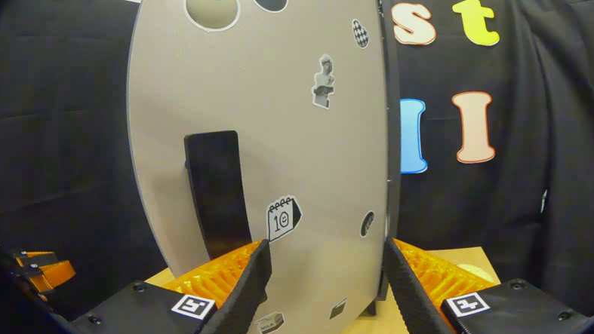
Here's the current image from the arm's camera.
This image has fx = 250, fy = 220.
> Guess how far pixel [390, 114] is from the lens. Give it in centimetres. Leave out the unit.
37
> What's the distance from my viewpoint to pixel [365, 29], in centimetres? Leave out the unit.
30
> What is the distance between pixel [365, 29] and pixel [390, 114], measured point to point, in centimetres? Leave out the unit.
16
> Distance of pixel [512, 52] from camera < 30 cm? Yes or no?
No
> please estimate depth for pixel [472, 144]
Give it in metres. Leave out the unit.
0.74
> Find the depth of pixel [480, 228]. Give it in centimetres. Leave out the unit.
77
